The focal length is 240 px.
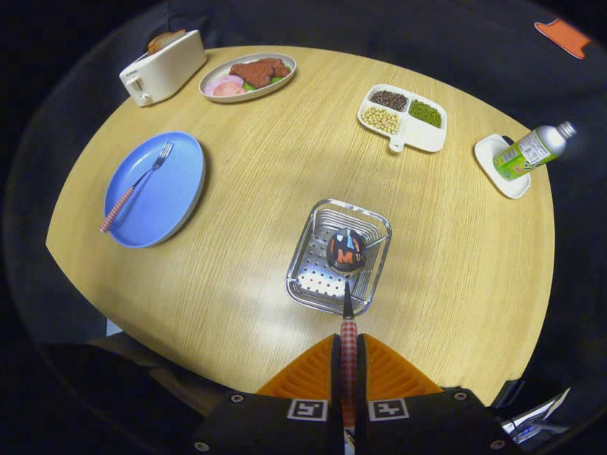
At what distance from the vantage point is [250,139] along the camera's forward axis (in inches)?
13.34

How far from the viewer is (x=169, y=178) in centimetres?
31.7

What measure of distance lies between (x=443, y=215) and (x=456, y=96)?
0.350 metres

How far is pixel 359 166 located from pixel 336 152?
1.63 inches

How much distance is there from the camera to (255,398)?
6.5 cm

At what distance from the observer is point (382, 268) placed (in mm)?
272

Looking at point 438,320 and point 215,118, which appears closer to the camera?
point 438,320

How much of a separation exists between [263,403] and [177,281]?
10.89 inches

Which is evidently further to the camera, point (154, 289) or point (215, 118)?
point (215, 118)

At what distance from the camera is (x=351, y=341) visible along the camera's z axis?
123 millimetres

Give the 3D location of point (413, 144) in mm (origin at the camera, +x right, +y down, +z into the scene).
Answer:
(158, -148, 308)

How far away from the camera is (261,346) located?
10.27 inches

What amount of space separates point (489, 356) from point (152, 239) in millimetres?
539

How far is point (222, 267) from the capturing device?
290 millimetres

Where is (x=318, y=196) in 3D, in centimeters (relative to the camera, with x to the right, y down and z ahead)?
(1.9, -4.6, 30.6)

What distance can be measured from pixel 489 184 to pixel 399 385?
0.385 metres

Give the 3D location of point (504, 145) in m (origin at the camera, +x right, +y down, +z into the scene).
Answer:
(0.378, -0.198, 0.311)

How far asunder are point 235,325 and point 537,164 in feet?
1.713

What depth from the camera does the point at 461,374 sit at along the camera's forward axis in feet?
0.731

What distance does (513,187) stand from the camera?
0.289 m

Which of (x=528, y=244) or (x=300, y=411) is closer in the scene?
(x=300, y=411)
